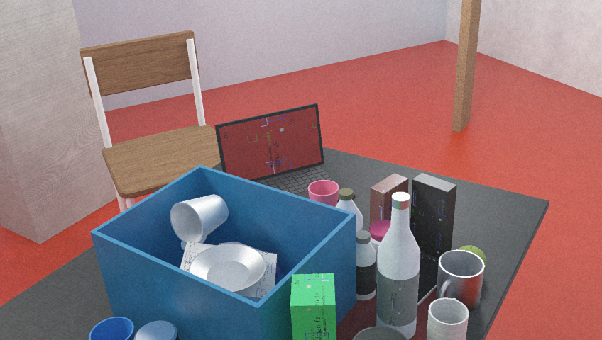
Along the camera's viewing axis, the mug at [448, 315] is 1.0 m out.
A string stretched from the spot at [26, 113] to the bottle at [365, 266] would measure 1.7 m.
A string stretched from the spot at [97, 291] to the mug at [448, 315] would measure 0.7 m.
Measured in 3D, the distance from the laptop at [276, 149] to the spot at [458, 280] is 0.7 m.
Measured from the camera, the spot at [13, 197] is 2.4 m away.
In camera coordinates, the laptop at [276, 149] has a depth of 1.6 m.
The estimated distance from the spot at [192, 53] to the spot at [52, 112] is 0.7 m.
